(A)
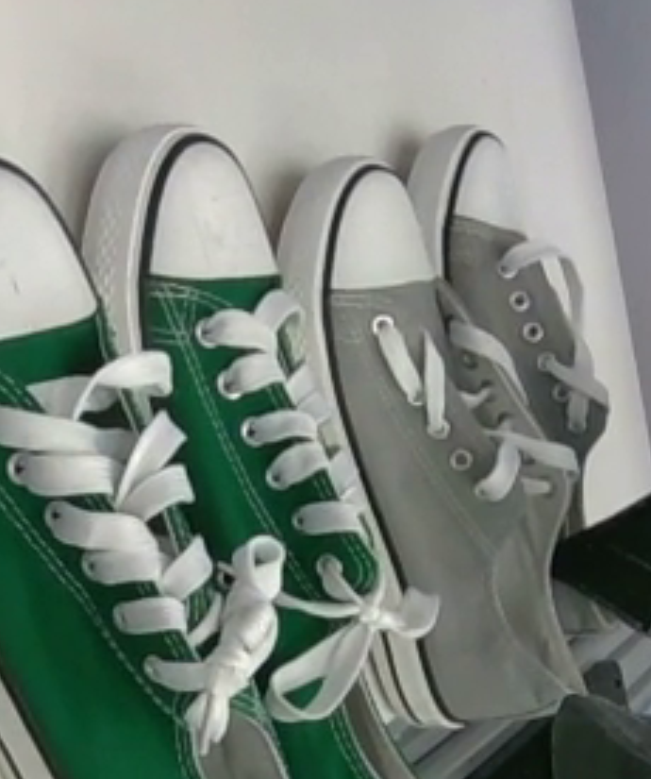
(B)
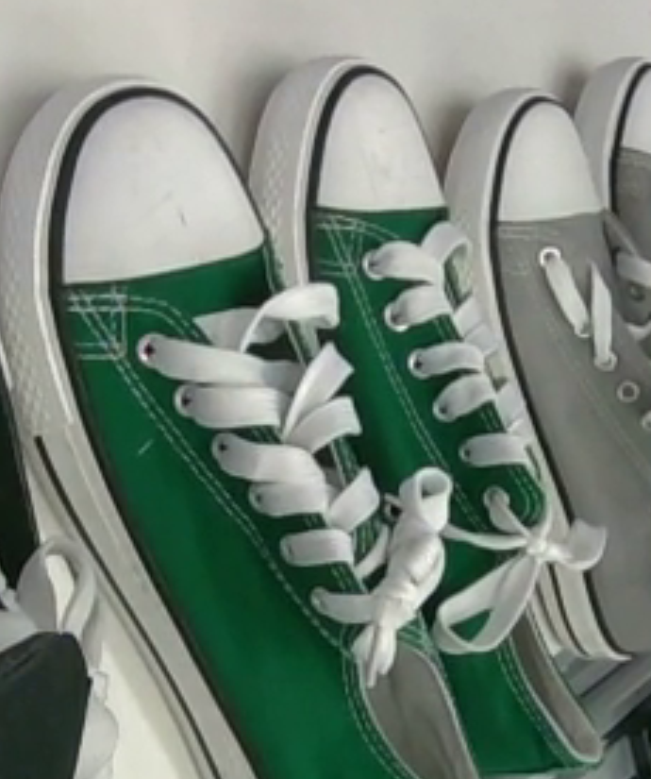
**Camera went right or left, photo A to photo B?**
left

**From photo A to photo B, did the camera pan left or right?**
left

